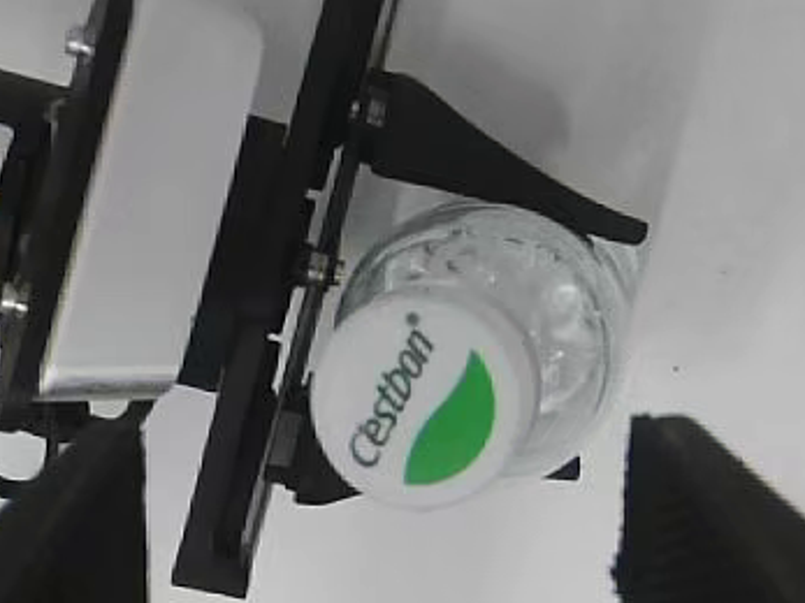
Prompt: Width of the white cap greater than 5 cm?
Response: nope

